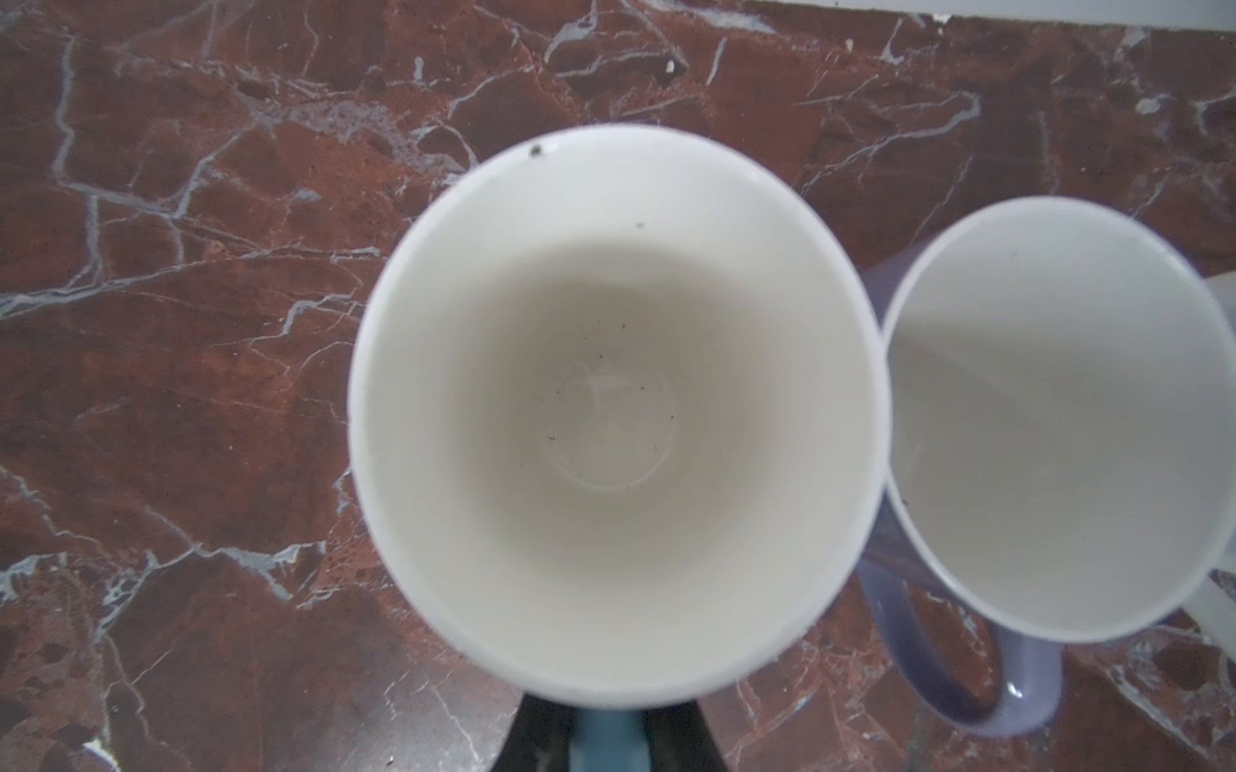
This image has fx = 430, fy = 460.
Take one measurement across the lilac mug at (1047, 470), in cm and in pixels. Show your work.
Real size ≈ 11.4 cm
Edge pixels: (1043, 723), (1053, 197)
Size in pixels = sqrt((1053 - 1043)^2 + (723 - 197)^2) = 526 px
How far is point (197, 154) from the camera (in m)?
0.169
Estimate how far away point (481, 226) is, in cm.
7.2
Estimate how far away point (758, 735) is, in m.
0.167
